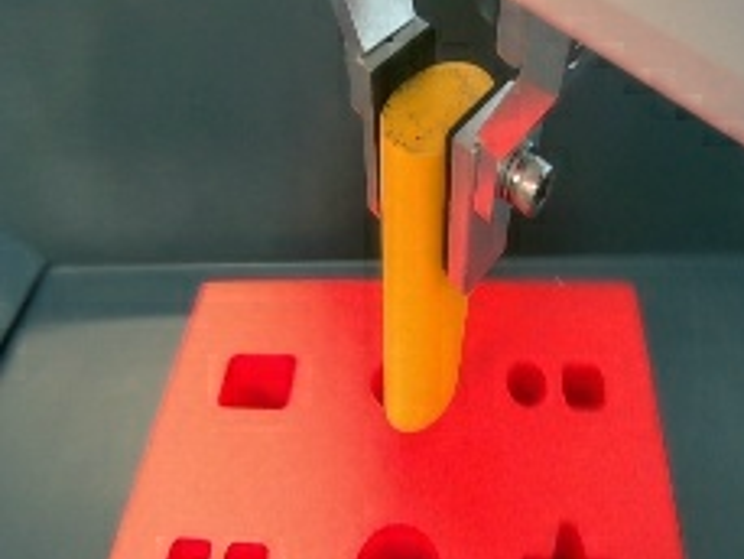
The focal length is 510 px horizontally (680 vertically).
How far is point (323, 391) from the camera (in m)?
0.240
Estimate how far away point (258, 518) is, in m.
0.213
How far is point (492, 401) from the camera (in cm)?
22.9
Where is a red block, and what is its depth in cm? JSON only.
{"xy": [537, 511], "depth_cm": 20.3}
